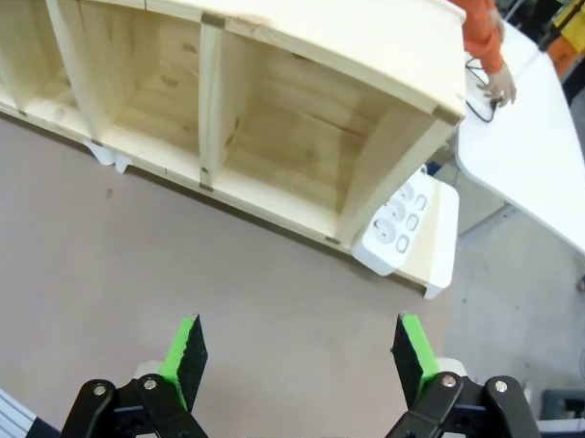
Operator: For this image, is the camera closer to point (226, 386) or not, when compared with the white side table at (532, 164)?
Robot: yes
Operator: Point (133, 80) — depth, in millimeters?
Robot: It's 473mm away.
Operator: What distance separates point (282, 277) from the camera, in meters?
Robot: It's roughly 0.507m from the lens.
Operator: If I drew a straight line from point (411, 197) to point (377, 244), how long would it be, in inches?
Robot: roughly 4.2in
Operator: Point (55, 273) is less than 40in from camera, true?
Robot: yes
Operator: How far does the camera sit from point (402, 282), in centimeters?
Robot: Estimated at 54.7cm.
